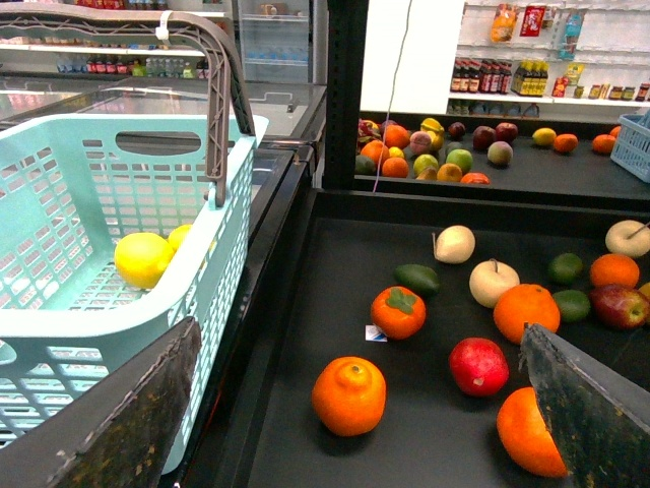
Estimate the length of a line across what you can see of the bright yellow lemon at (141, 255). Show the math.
Physical size ≈ 6.4 cm
Opposite edges: (127, 281), (154, 233)
Size in the image = √((154 − 127)² + (281 − 233)²) = 55 px
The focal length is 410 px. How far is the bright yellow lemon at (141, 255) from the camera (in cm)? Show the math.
Distance from the camera = focal length × physical size ÷ size in the image = 410 × 6.4 ÷ 55 = 47.7 cm
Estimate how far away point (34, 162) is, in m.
0.447
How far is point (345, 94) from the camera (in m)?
0.876
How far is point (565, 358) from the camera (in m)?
0.085
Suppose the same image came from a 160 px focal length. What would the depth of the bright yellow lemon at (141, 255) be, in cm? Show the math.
Distance from the camera = focal length × physical size ÷ size in the image = 160 × 6.4 ÷ 55 = 18.6 cm
